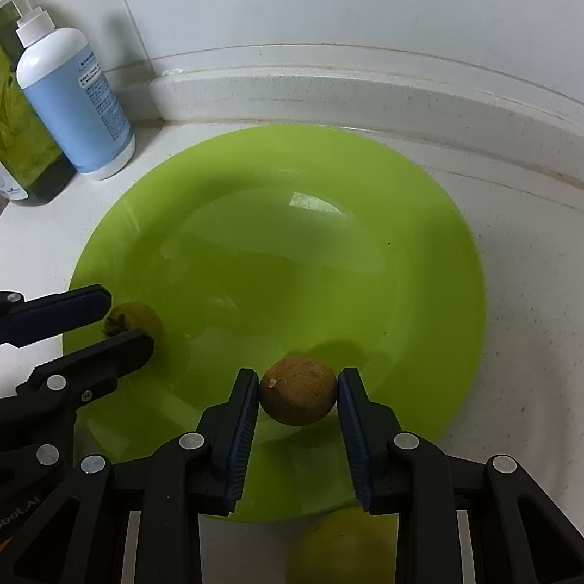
> I'm curious how wide the brown fruit is. Answer in centimetres. Digits only.
2.7
> How far from the brown fruit located at (298, 387) is the green plate located at (429, 218) (centimetres)? Digits only.
10.8
> Where along the depth axis is the brown fruit, counting from the camera (centimetres)? Digits only.
10.8
